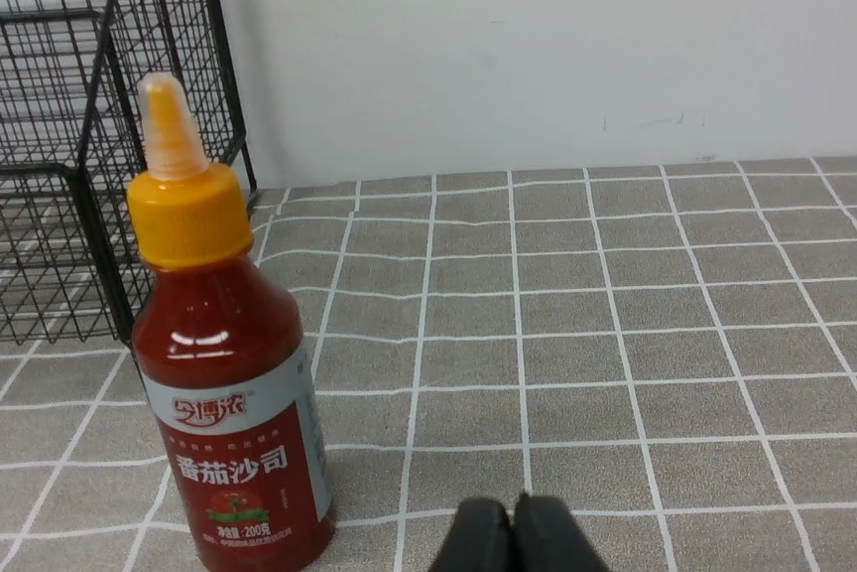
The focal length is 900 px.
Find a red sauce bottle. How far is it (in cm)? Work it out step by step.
Position in the image: (230, 384)
Edge pixels: (133, 352), (294, 301)
Size in pixels = sqrt((294 - 133)^2 + (352 - 301)^2) = 169 px
True size: about 5.2 cm
Distance from the camera = focal length * true size / size in pixels = 900 * 5.2 / 169 = 27.7 cm
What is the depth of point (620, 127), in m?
0.58
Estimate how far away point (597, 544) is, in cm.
33.6
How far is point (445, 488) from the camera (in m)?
0.36
